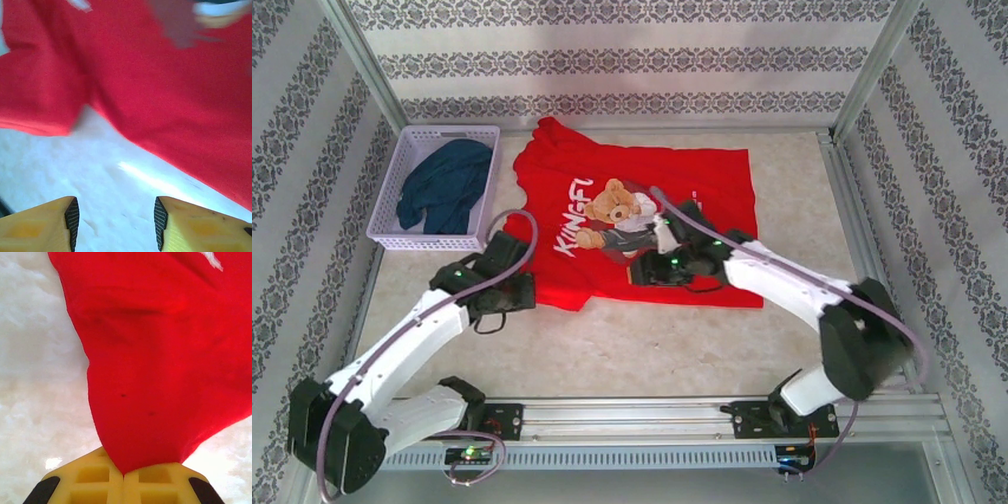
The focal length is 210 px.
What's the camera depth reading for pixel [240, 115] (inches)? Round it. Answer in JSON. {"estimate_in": 6}
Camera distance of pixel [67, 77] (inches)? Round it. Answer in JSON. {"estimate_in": 8}
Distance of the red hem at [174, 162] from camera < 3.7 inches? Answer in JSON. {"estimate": false}
